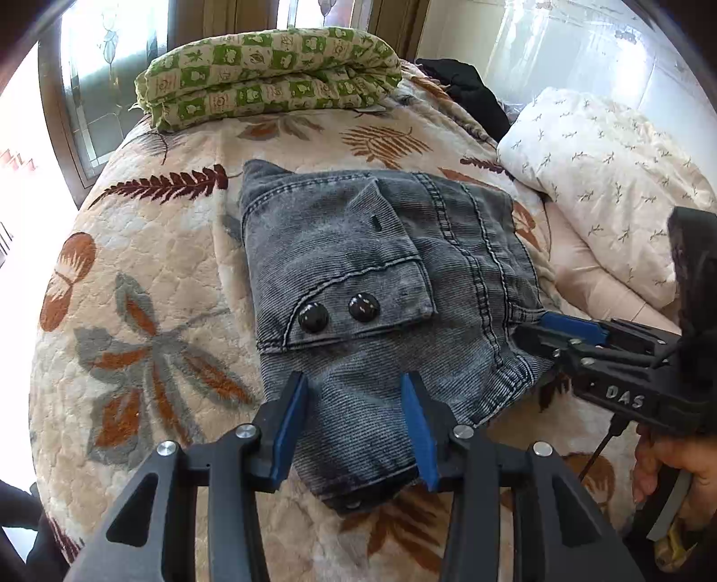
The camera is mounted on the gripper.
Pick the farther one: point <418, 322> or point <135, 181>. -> Point <135, 181>.
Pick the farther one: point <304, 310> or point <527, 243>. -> Point <527, 243>.
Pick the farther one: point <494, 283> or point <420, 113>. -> Point <420, 113>.
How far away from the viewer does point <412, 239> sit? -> 15.2 cm.
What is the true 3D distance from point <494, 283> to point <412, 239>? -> 6.2 cm.
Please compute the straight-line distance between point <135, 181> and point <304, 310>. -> 31.3 cm.
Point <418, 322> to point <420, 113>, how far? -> 52.0 cm.
